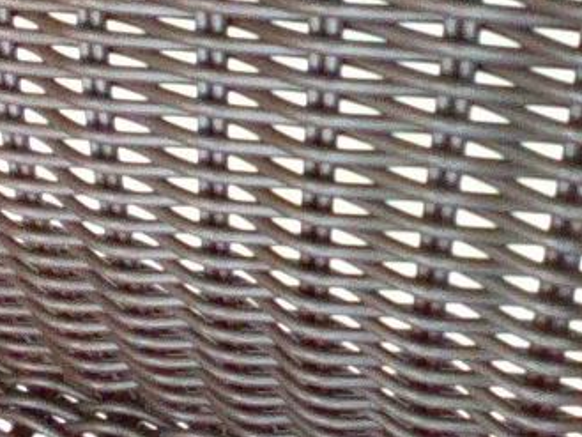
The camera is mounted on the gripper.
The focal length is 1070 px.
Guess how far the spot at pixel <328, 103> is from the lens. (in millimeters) 189mm
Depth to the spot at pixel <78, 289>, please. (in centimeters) 23.3cm
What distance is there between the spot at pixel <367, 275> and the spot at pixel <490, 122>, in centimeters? 3.8cm
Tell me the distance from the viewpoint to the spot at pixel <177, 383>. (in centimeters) 23.2cm
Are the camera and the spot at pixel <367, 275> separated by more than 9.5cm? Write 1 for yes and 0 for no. 1
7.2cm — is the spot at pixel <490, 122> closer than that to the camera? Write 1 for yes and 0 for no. 0
